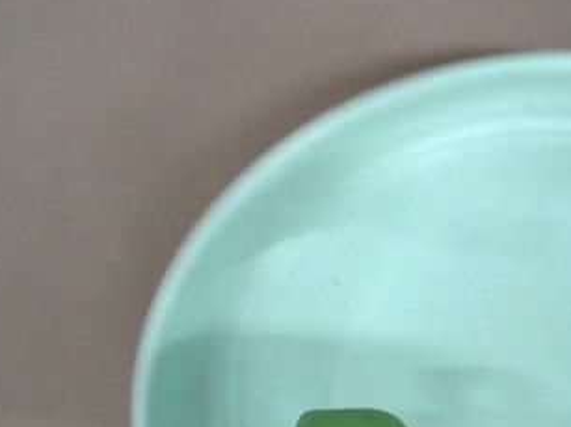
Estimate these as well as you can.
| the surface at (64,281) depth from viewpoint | 0.203 m. |
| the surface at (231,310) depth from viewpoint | 0.180 m. |
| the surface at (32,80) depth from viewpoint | 0.187 m. |
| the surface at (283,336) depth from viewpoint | 0.187 m. |
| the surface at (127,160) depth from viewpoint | 0.188 m. |
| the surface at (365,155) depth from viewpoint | 0.162 m. |
